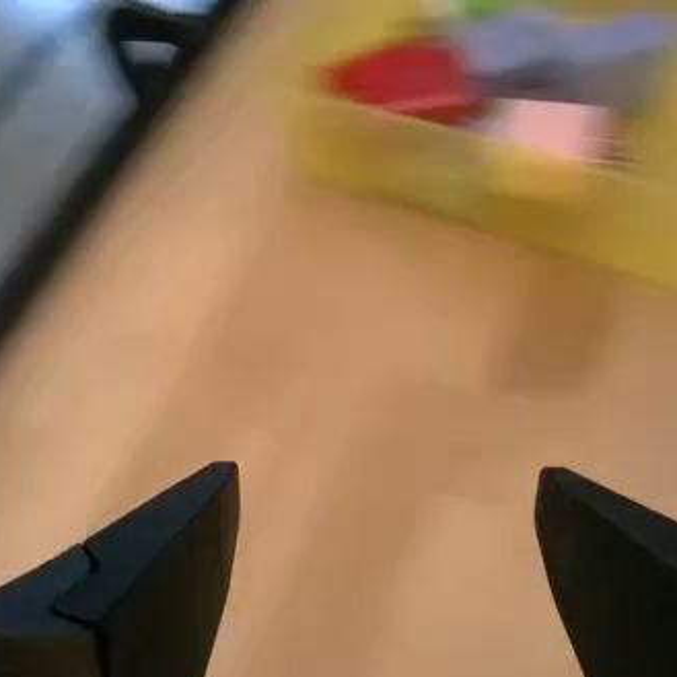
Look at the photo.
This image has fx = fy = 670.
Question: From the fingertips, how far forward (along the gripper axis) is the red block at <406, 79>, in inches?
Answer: around 10.3 inches

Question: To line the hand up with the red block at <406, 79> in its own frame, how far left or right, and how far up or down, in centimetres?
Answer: right by 3.0 centimetres and up by 8.2 centimetres

